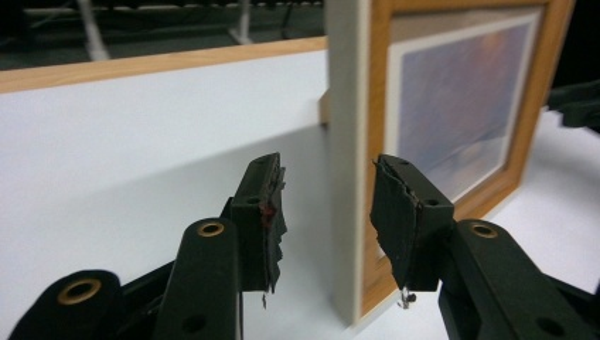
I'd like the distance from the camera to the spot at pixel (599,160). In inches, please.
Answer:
16.0 inches.
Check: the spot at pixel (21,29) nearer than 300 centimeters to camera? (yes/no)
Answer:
Yes.
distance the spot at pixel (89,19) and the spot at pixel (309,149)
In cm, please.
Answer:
151.3 centimeters.
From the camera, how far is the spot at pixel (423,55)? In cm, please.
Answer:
16.8 centimeters.
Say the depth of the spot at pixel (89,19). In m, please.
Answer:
1.324 meters.
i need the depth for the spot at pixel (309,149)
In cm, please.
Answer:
30.9 centimeters.
